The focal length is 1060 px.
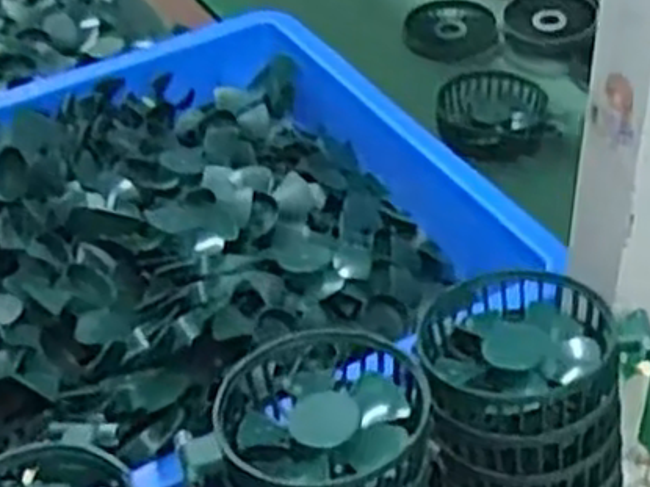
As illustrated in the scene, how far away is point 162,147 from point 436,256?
0.21 metres

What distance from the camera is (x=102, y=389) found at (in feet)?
1.77

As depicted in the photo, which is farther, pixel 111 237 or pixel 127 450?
pixel 111 237

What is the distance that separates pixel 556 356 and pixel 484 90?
398mm

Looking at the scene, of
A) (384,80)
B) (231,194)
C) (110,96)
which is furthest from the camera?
(384,80)

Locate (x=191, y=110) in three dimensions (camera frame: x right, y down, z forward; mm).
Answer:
(-101, -101, 812)

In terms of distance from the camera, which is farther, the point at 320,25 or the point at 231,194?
the point at 320,25

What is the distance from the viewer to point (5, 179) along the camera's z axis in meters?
0.62

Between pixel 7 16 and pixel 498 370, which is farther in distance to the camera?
pixel 7 16

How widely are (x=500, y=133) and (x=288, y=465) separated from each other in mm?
429

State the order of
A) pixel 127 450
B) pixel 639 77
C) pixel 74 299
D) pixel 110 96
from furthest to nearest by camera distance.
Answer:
pixel 110 96 → pixel 74 299 → pixel 127 450 → pixel 639 77

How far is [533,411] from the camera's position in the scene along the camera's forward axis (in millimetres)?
444

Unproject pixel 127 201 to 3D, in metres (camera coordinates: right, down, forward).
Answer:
(-0.126, -0.027, 0.685)

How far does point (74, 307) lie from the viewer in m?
0.59

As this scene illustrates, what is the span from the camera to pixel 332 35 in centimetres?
94.9

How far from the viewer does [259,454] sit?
18.29 inches

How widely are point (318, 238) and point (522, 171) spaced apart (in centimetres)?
23.7

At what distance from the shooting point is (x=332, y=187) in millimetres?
723

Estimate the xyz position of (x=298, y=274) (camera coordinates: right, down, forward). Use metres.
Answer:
(-0.015, 0.018, 0.609)

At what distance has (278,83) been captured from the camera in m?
0.81

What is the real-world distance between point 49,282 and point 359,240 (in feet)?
0.59

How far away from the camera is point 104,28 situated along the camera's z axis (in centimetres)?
93.9

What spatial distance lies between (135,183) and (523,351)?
30.5 cm
